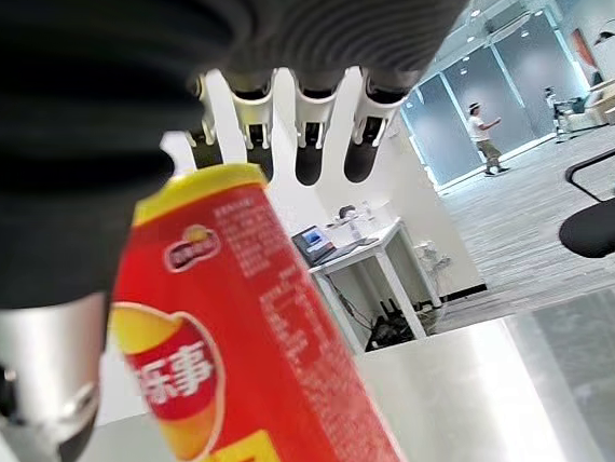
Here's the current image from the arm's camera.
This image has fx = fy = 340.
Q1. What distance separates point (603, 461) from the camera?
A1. About 224 millimetres

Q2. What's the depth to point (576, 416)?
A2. About 263 millimetres

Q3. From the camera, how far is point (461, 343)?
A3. About 378 millimetres

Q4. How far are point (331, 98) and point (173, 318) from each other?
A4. About 99 millimetres

